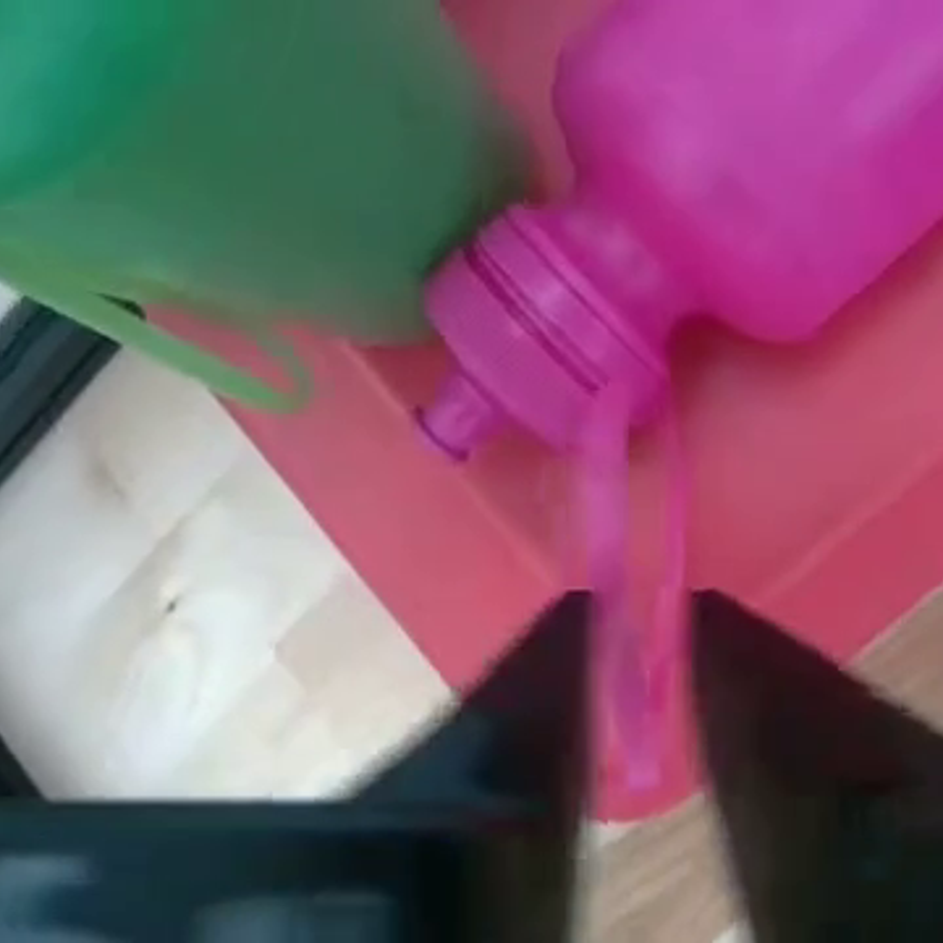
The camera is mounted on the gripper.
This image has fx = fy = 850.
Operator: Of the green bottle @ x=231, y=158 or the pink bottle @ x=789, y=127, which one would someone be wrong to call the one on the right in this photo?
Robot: the green bottle
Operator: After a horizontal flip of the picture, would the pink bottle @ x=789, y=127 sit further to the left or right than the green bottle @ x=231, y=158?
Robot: left
